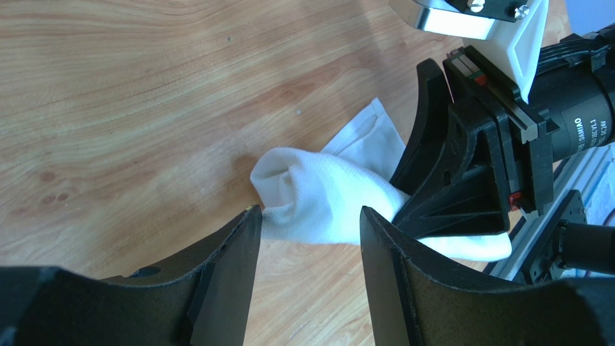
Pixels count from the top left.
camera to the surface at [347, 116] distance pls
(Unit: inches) Looking through the camera, the surface at [347, 116] is about 9.7 inches away.
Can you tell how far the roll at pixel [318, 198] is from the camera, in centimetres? Measured from the camera, the roll at pixel [318, 198] is 17.5 centimetres away.
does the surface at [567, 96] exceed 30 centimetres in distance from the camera no
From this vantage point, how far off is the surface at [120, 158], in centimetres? Relative to the camera, the surface at [120, 158] sits at a depth of 16.3 centimetres.
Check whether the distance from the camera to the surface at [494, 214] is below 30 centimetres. yes
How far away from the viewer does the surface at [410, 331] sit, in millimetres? The surface at [410, 331] has a depth from the camera of 74 millimetres.
